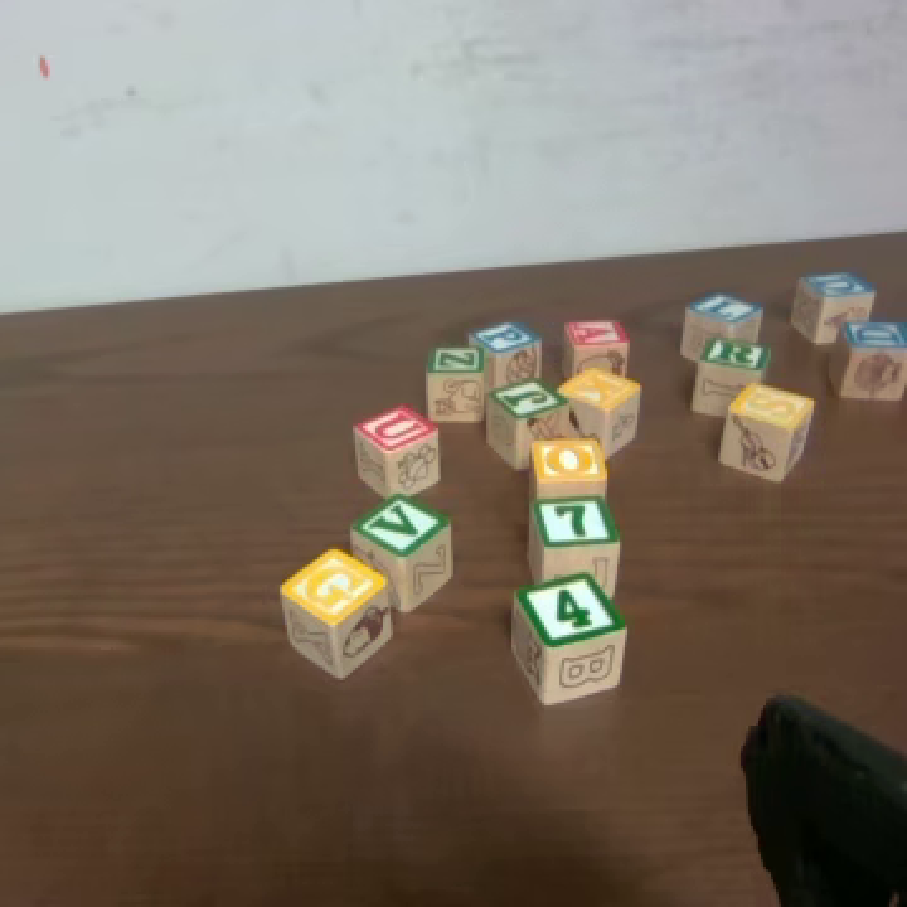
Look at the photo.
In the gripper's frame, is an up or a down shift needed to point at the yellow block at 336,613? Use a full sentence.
To aim directly at the yellow block at 336,613, the end effector must shift, in its own frame, down.
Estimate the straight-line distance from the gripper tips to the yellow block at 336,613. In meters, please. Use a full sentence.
The Euclidean distance from the gripper fingertips to the yellow block at 336,613 is 0.199 metres.
